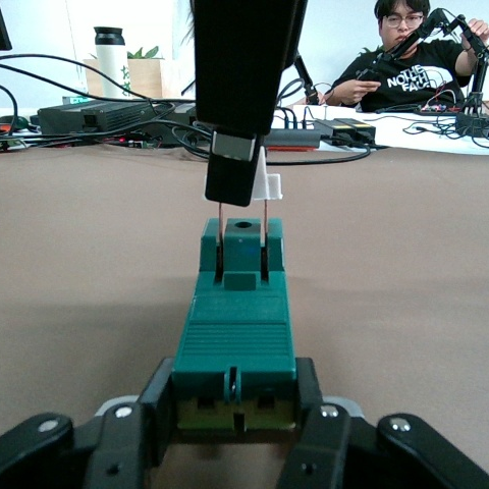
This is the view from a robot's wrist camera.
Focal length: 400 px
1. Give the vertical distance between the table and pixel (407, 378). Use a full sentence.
Measured up from the table, pixel (407, 378) is at 0.0 cm.
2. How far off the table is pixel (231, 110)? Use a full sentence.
Measured up from the table, pixel (231, 110) is at 10.8 cm.
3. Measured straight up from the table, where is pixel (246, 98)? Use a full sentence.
Measured up from the table, pixel (246, 98) is at 11.3 cm.
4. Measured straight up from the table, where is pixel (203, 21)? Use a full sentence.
Pixel (203, 21) is 13.6 cm above the table.
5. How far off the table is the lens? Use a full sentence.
The camera is 12.4 cm above the table.
